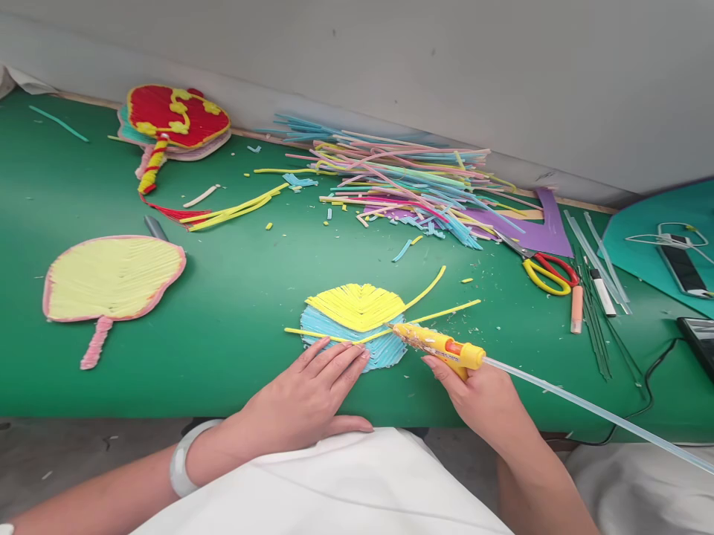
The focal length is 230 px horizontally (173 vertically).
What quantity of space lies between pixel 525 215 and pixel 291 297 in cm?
54.3

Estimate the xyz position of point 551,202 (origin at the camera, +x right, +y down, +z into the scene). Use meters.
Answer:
(0.460, -0.202, 0.552)

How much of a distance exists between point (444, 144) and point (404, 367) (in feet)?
1.799

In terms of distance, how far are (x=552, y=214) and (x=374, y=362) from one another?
58.6 cm

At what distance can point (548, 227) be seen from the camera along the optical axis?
1.694 feet

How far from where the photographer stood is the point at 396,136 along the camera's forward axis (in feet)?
1.509

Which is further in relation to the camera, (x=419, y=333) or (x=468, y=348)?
(x=419, y=333)

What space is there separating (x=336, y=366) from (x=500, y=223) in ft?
1.572

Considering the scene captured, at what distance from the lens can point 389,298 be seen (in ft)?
1.101

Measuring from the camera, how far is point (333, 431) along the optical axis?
0.799 ft

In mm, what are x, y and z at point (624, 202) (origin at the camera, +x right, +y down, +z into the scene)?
(721, -230, 628)

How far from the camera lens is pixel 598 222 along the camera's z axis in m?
0.563

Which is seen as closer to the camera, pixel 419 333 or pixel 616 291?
pixel 419 333

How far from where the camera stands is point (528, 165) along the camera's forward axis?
546 mm

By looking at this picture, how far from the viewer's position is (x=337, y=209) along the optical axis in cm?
41.4

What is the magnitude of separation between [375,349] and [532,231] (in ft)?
1.524

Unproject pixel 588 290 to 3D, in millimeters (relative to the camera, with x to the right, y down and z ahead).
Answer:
(447, 59, 445)

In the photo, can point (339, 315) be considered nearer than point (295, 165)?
Yes

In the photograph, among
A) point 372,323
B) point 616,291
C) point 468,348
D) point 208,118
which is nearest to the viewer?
point 468,348

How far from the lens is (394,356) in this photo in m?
0.300

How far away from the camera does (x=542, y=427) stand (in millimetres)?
318

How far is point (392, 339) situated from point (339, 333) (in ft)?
0.240

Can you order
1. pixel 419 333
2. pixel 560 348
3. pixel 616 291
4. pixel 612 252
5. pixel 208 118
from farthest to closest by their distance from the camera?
pixel 612 252 > pixel 616 291 > pixel 208 118 > pixel 560 348 > pixel 419 333
